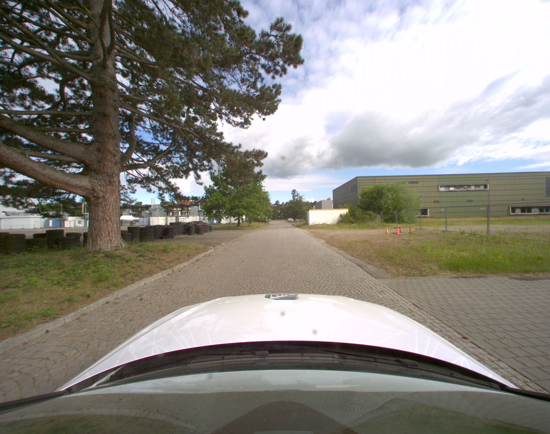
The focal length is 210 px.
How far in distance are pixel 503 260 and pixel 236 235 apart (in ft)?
53.8

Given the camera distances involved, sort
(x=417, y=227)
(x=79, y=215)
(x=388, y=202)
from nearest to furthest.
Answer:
(x=79, y=215) < (x=417, y=227) < (x=388, y=202)

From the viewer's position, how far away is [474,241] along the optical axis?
10515mm

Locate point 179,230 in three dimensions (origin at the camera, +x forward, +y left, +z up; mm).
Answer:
(20536, 9878, -1474)

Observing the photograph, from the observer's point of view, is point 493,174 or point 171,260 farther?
point 493,174

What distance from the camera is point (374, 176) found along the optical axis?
151 feet

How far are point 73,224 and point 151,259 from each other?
90798 millimetres

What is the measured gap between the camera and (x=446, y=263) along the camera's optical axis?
6.08 m

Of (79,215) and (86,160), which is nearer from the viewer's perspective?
(86,160)

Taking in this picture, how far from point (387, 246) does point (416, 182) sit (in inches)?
1770

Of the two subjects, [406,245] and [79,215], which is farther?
[79,215]

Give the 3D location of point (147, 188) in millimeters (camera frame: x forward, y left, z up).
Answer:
(15445, 9838, 2051)

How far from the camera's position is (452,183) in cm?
4566

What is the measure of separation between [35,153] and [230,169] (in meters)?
7.59

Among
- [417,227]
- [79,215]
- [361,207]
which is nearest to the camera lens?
[79,215]

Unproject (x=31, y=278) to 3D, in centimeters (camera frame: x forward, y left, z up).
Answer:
(457, 548, -139)

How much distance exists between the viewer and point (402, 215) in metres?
28.9

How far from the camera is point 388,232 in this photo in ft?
53.8

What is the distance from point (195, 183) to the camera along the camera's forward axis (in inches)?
447

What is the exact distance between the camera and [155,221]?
6555 cm

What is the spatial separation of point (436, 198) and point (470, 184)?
26.1 feet

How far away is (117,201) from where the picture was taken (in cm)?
774

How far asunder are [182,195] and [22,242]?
7522 mm
